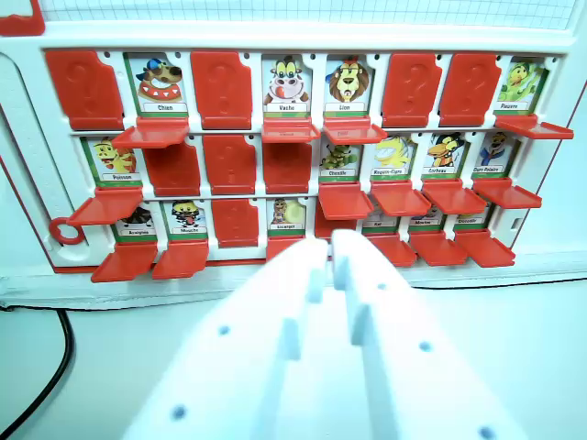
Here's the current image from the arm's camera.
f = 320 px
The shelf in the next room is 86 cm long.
Between the Poisson card @ (115, 160) and the white game board @ (302, 38), how far is it? I need it in cm. Round it. Say it as you would aloud. Answer: Twelve centimetres.
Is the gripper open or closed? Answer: Closed.
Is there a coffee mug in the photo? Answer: No, there is no coffee mug in the photo.
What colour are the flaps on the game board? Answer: Red.
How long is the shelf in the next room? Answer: The shelf in the next room is 86 cm long.
Find the depth of the Poisson card @ (115, 160). I need it in cm. Round it. Say it as you would aloud. Answer: Eighteen centimetres.
I want the one farther from the camera, the point at (581, 44) or the point at (355, 376). Answer: The point at (355, 376).
In terms of distance to the camera, which is greater: the white game board @ (302, 38) or the point at (7, 359)? Answer: The point at (7, 359).
